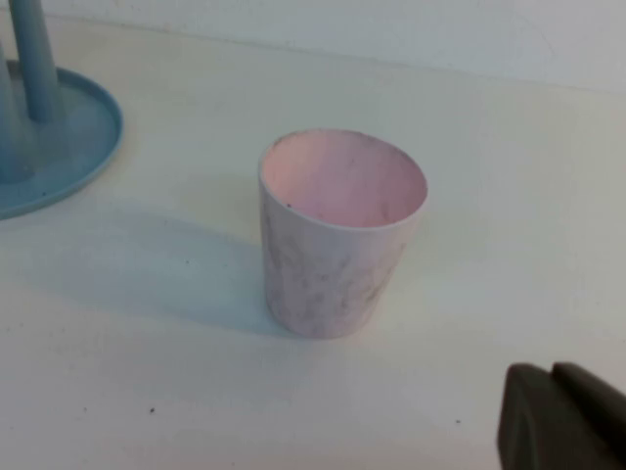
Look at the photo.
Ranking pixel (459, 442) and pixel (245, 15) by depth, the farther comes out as pixel (245, 15).
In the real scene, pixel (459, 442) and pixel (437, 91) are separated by 37 centimetres, point to point.
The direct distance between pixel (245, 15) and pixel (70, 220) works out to 29 centimetres.
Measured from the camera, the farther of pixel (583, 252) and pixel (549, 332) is pixel (583, 252).
